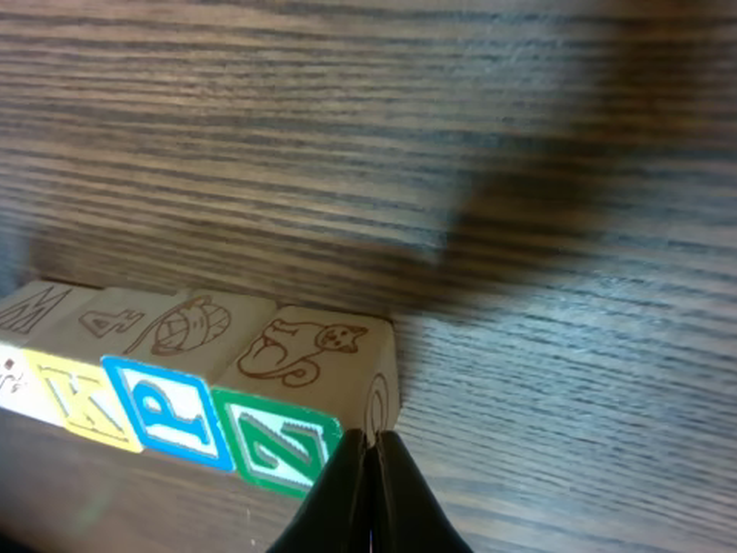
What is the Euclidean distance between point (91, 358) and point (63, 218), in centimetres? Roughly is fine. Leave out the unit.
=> 5
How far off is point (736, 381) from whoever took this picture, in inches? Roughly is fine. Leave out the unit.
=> 4
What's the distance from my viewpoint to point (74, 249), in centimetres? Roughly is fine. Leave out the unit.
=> 14
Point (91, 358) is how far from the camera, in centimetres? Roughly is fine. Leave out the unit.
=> 12
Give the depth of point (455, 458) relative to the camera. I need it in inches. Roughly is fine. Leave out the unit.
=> 5
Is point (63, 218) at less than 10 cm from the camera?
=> No.
